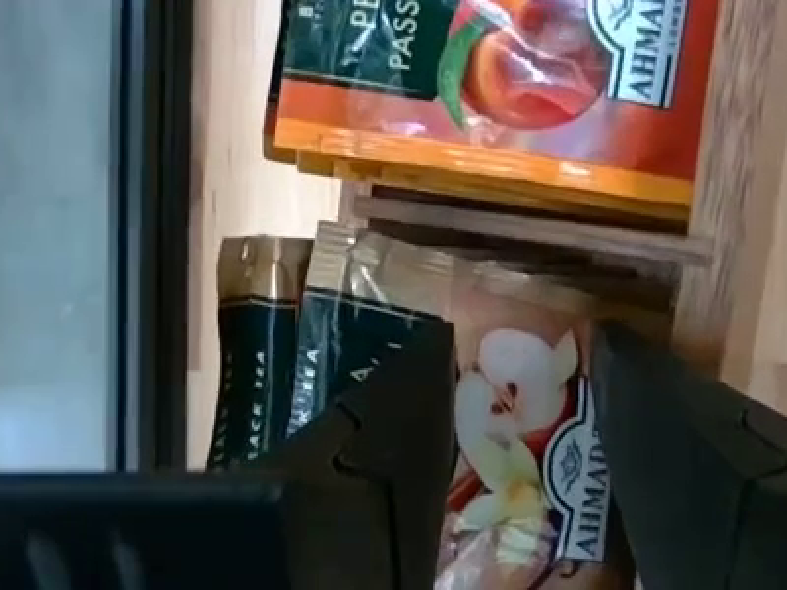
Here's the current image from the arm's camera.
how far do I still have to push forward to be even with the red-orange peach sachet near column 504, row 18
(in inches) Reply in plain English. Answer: Depth-wise, along the approach, the red-orange peach sachet near column 504, row 18 lies in front of the fingers by 0.4 inches.
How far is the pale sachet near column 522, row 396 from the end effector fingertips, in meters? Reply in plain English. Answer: From the fingertips, the distance to the pale sachet near column 522, row 396 comes to 0.010 meters.
